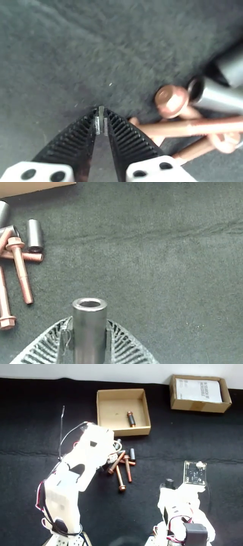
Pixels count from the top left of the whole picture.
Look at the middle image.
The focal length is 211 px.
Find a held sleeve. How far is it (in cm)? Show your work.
Position in the image: (89, 345)
Edges: (74, 333), (106, 333)
Size in pixels = 106 - 74 = 32 px
True size: about 1.8 cm
Distance from the camera = focal length * true size / size in pixels = 211 * 1.8 / 32 = 11.9 cm
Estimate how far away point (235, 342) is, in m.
0.208
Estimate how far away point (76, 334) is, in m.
0.116
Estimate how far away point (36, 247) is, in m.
0.251
